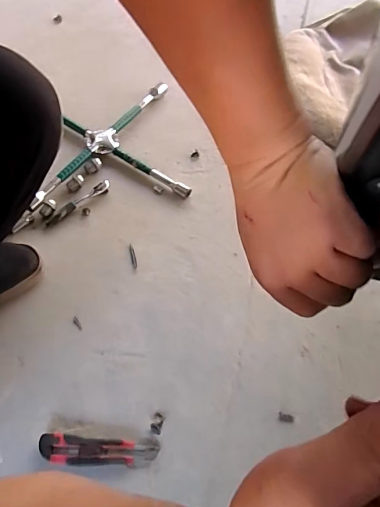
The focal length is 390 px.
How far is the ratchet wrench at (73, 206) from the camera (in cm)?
77.4
